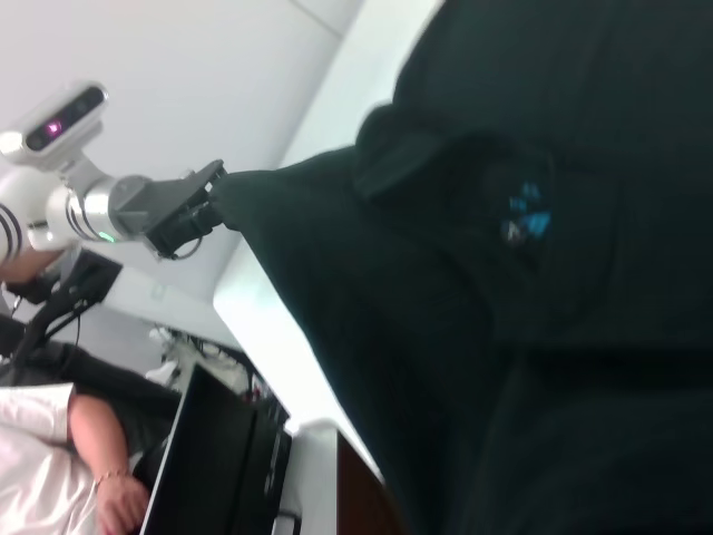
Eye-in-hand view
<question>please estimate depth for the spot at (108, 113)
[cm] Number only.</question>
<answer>85</answer>
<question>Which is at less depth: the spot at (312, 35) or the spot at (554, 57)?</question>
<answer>spot at (554, 57)</answer>
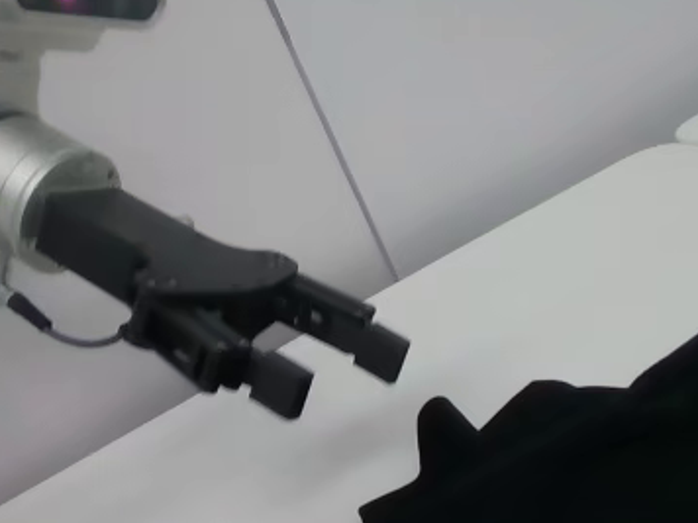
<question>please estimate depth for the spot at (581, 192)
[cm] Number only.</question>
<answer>83</answer>
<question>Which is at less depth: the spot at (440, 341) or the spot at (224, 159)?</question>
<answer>spot at (440, 341)</answer>
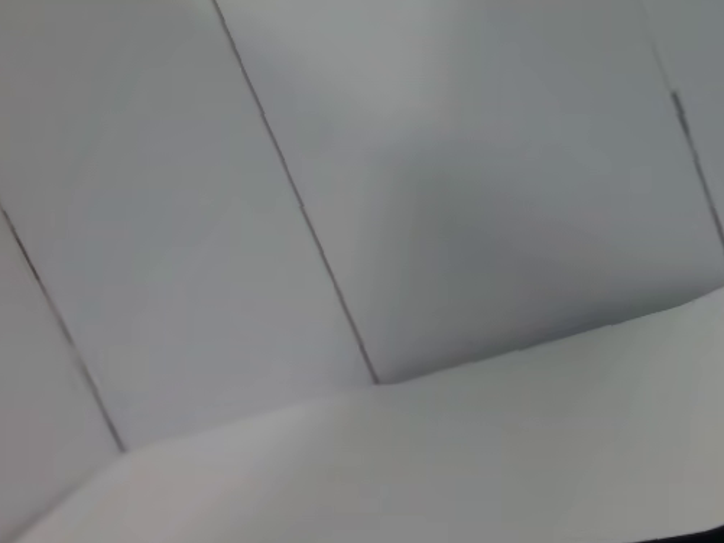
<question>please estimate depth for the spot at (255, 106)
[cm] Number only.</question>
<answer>96</answer>
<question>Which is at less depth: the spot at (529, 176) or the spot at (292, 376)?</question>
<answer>spot at (529, 176)</answer>
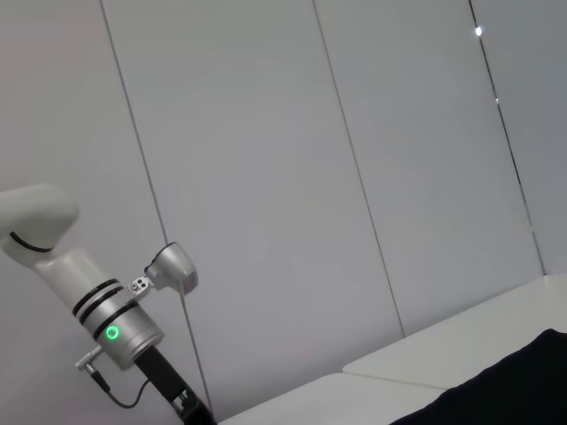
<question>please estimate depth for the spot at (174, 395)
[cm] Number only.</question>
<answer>53</answer>
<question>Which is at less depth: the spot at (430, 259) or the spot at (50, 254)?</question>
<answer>spot at (50, 254)</answer>
